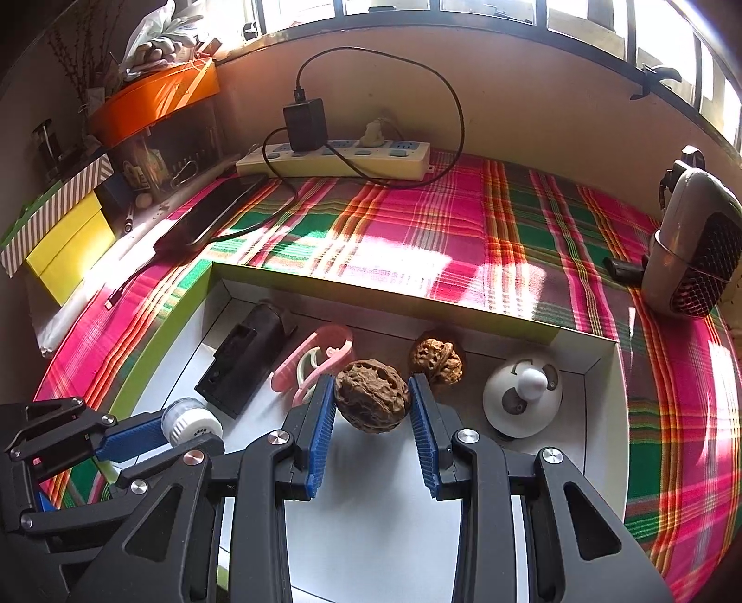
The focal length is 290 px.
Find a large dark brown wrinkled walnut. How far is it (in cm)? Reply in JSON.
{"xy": [372, 396], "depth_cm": 10.2}
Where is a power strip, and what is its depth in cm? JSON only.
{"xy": [403, 160], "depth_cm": 27.5}
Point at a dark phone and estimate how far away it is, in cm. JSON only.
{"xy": [212, 212], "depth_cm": 26.0}
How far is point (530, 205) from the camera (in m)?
0.256
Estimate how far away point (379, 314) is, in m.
0.146
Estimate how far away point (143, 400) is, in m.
0.120
